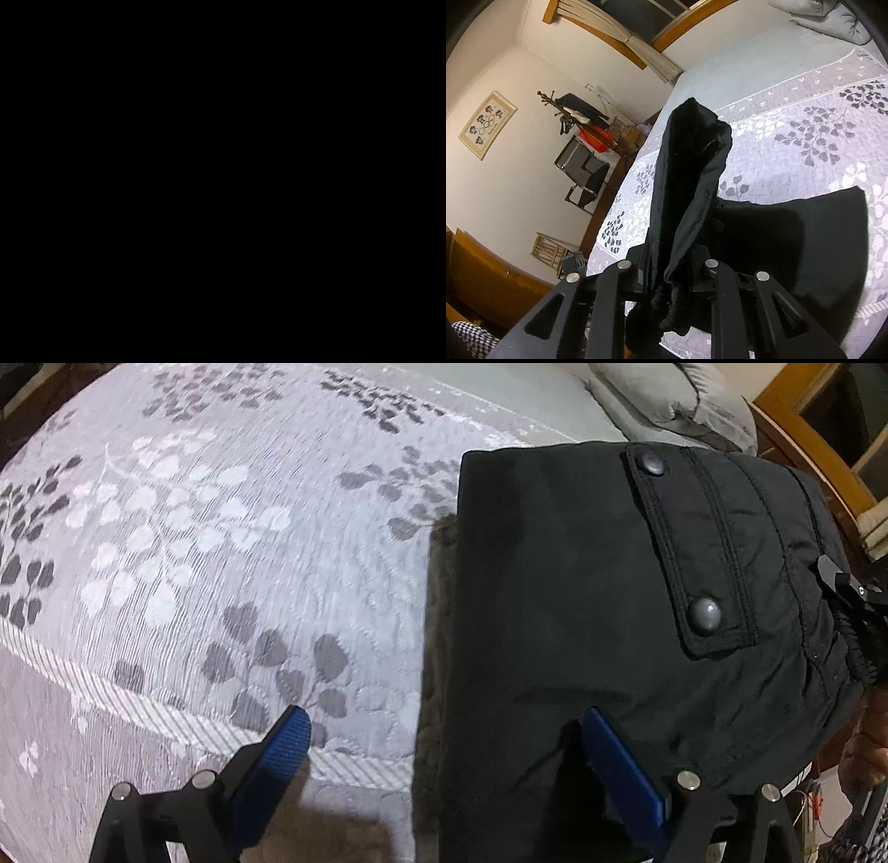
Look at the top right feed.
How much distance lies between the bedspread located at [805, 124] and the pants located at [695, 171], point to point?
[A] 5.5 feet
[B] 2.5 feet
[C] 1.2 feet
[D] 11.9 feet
C
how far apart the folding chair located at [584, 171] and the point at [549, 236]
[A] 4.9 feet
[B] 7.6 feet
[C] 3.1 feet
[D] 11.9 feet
C
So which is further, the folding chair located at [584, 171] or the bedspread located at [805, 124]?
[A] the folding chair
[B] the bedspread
A
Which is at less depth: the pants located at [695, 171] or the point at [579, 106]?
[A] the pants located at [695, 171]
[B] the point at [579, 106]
A
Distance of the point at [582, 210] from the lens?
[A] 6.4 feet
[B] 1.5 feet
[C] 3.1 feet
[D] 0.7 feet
A
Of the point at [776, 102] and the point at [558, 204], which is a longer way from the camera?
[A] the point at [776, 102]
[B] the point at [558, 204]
B
